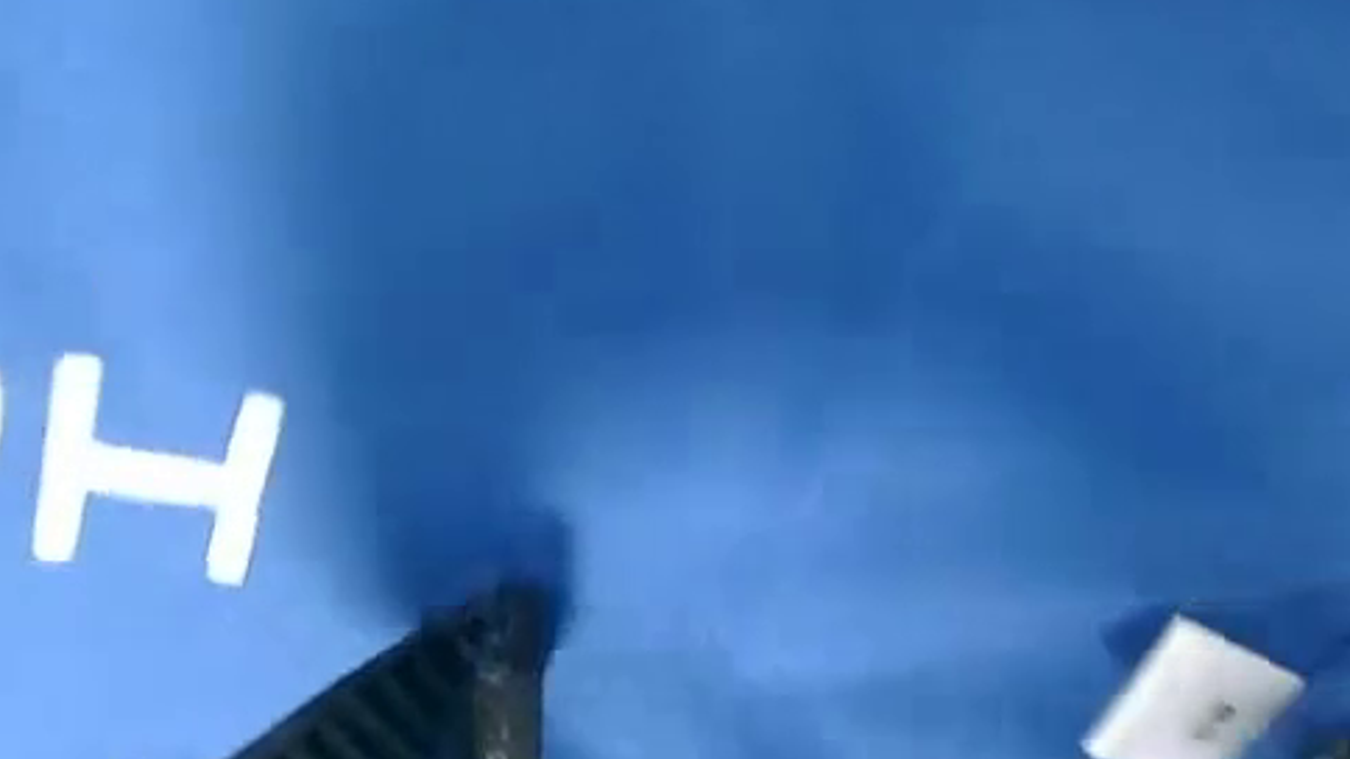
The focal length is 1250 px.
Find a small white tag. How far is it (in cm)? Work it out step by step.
Pixel: (1195, 710)
Opposite edges: (1130, 671), (1245, 751)
Apparent size = sqrt((1245 - 1130)^2 + (751 - 671)^2) = 140 px
Real size ≈ 1.6 cm
Depth = focal length * real size / apparent size = 1250 * 1.6 / 140 = 14.3 cm
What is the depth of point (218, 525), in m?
0.135
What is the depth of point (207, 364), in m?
0.126
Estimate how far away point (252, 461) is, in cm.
13.1
